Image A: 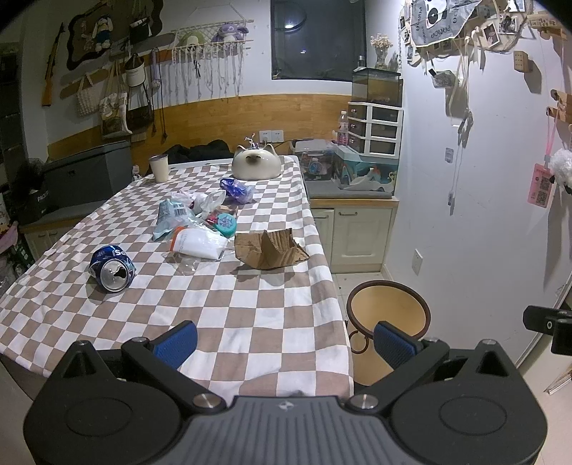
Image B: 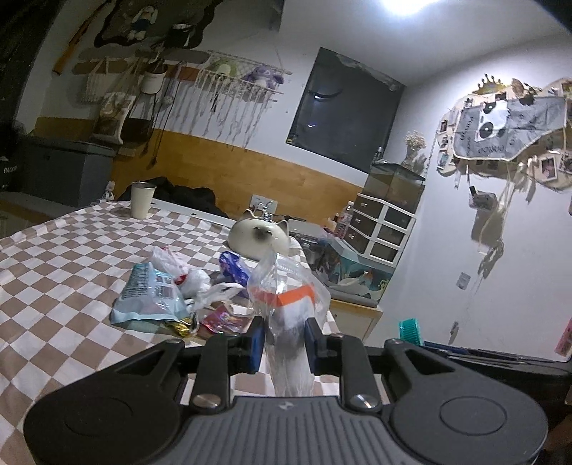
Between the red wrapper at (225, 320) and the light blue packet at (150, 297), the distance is eleven centimetres.
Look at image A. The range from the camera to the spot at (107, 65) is one hundred twenty-nine centimetres.
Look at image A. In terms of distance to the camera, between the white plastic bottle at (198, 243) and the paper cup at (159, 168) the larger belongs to the paper cup.
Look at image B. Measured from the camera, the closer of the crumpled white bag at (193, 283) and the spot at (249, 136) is the crumpled white bag at (193, 283).
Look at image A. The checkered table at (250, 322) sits thirty-four centimetres from the camera.
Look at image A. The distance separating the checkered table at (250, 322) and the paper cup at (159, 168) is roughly eighty-six centimetres.
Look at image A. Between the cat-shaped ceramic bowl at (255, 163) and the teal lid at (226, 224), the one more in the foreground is the teal lid.
